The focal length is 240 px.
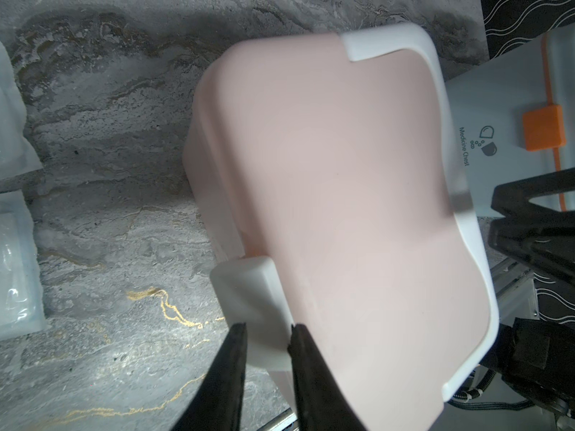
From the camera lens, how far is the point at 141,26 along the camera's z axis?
7.97 inches

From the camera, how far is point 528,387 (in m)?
0.327

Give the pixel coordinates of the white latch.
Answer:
(247, 295)

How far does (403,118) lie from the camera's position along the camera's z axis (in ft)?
0.463

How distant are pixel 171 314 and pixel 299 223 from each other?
0.575ft

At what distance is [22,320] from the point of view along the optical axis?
16.6cm

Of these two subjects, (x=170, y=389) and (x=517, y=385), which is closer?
(x=170, y=389)

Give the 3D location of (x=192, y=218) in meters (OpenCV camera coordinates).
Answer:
(-0.092, 0.002, 0.226)

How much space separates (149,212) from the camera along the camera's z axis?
0.207 meters

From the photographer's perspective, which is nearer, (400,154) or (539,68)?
(400,154)

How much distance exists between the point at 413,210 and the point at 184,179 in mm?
189

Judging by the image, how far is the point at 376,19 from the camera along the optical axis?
0.350m

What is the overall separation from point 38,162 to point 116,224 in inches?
2.58

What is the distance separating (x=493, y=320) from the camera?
0.594 feet

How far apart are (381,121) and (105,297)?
0.239m

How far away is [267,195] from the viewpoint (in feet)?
0.336

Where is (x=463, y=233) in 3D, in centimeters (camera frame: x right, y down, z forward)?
(11.4, 1.1, 16.8)

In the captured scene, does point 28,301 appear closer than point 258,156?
No
